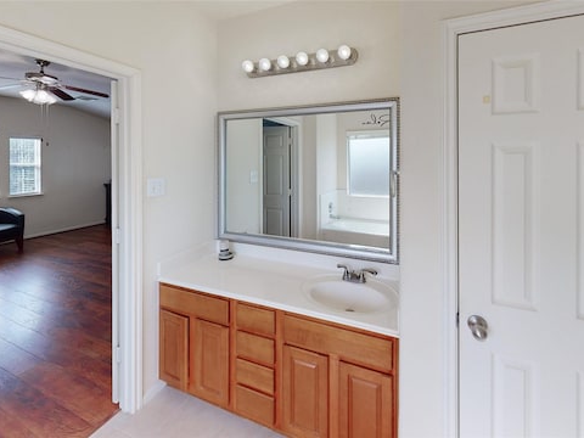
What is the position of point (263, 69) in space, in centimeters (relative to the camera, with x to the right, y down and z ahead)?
(-17, -96, 227)

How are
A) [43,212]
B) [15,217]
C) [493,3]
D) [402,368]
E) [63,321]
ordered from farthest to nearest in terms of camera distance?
[43,212]
[15,217]
[63,321]
[402,368]
[493,3]

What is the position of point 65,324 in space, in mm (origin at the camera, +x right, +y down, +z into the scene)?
(-1985, 930, 3295)

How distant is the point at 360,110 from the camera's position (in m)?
1.97

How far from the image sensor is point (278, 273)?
218 cm

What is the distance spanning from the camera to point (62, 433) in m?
1.98

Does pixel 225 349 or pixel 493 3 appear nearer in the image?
pixel 493 3

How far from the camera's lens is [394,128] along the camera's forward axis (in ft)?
6.10

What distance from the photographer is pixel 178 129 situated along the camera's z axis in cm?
229

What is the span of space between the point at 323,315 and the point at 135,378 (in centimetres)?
128

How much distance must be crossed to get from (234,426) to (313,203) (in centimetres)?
136

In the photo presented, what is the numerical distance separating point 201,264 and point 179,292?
0.31 meters

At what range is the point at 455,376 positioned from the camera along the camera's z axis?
1226mm

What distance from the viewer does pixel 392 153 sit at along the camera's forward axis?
1.87 meters

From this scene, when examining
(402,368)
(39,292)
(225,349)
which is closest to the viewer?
(402,368)

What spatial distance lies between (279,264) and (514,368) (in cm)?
148

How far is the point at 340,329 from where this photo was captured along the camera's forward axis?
5.08ft

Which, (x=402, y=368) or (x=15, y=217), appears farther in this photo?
(x=15, y=217)

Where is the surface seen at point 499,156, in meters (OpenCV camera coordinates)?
(0.70, -0.21, 1.11)

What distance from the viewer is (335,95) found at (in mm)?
2065

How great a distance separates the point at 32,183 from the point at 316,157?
6.97 m

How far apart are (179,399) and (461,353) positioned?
177cm

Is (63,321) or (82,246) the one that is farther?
(82,246)
